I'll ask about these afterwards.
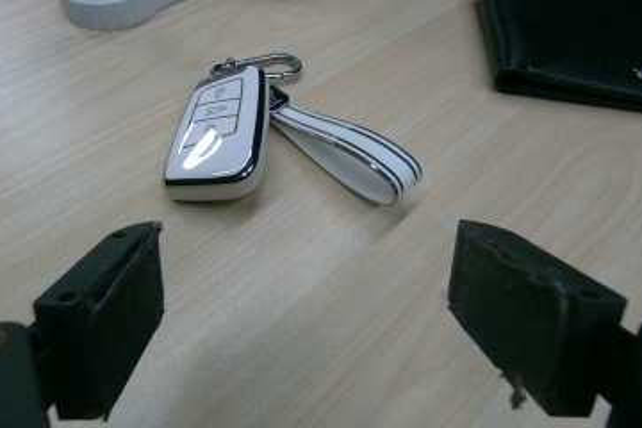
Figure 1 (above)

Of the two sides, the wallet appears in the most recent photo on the right.
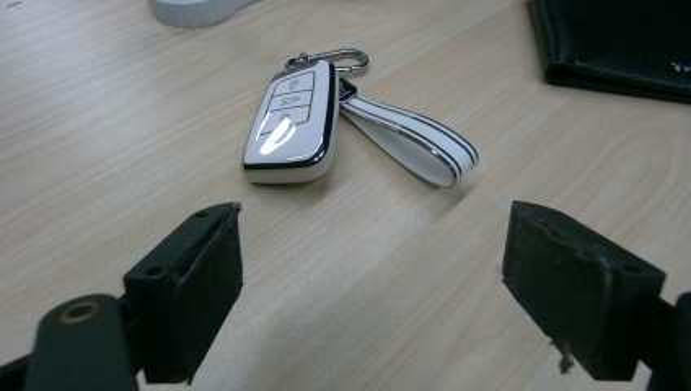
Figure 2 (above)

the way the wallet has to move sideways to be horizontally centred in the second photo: left.
